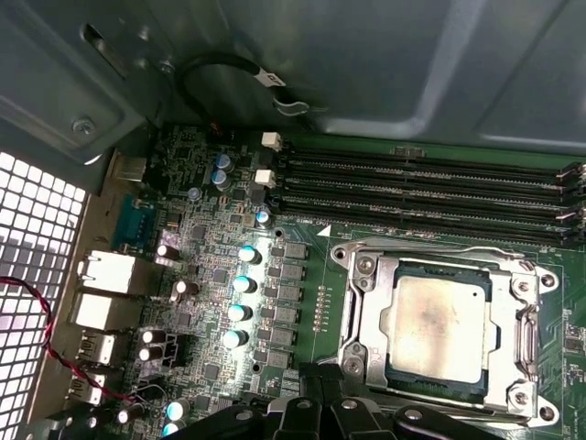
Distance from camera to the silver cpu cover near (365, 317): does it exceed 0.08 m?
Yes.

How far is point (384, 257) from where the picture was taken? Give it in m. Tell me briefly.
The camera is 0.170 m from point (384, 257).

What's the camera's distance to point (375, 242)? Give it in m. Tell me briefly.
Roughly 0.177 m.

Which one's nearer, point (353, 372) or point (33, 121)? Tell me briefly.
Point (33, 121) is nearer.

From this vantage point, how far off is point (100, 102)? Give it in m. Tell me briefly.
The depth is 0.135 m.

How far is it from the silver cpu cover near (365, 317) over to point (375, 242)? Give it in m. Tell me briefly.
Best guess: 0.036 m.

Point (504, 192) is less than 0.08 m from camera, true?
No.

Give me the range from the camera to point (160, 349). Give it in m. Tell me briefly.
Around 0.176 m.

